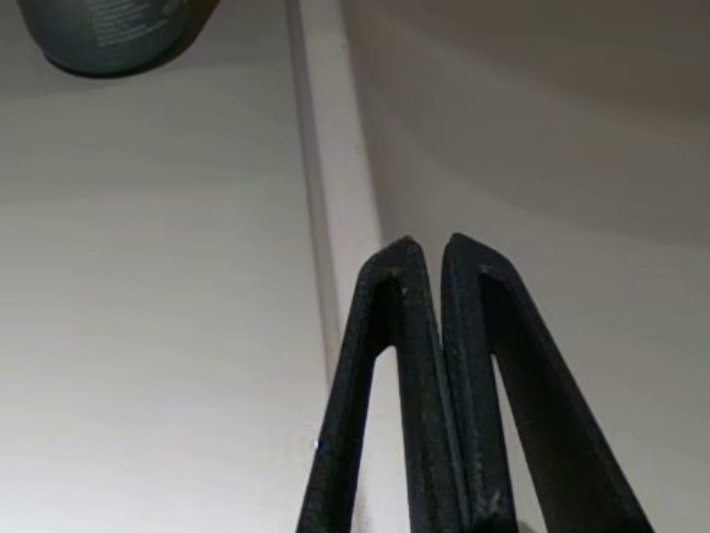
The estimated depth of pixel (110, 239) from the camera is 37.1 centimeters.
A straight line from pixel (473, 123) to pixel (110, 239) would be 17.5 centimeters long.
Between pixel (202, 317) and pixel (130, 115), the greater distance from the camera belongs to pixel (130, 115).
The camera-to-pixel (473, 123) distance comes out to 44.0 centimeters.
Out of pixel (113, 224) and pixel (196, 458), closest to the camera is pixel (196, 458).
